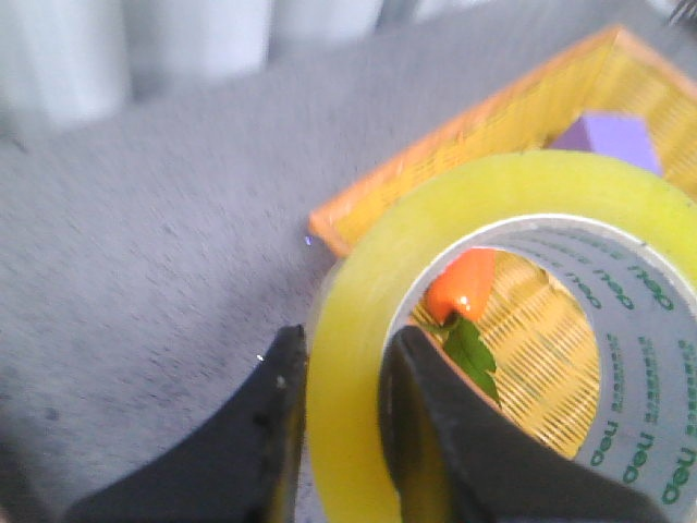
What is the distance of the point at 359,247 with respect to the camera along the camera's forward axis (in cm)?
11.0

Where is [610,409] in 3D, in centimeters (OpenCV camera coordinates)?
(7.2, 4.6, 14.9)

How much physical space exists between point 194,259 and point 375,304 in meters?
0.29

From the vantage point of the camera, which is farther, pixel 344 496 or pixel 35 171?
pixel 35 171

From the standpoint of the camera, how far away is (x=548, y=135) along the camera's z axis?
51.4cm

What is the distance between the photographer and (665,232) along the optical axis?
11.5cm

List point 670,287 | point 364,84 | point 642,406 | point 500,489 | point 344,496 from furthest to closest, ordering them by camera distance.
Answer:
point 364,84 → point 642,406 → point 670,287 → point 344,496 → point 500,489

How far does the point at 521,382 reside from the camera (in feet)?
1.26

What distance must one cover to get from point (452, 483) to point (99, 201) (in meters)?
0.37

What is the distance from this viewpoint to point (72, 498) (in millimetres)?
287

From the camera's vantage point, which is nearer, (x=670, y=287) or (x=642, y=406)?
(x=670, y=287)

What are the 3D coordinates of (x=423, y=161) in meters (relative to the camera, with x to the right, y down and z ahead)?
(0.052, -0.055, 0.378)

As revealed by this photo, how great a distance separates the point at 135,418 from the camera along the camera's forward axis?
314mm

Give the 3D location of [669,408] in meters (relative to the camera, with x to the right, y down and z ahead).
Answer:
(0.078, 0.041, 0.132)

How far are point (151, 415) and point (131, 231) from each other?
0.13 m

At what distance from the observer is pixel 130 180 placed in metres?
0.39

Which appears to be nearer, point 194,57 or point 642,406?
point 642,406

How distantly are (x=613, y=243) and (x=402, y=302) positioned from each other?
4.9 centimetres

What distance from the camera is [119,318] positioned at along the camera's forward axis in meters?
0.34

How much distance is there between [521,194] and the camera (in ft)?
0.37

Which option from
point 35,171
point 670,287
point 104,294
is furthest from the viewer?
point 35,171

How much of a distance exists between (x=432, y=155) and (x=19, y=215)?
0.921 ft

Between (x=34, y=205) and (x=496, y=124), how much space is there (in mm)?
337
